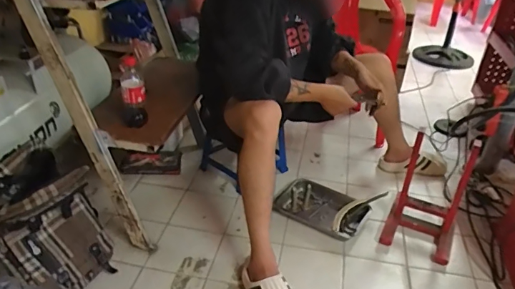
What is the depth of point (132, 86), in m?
1.15
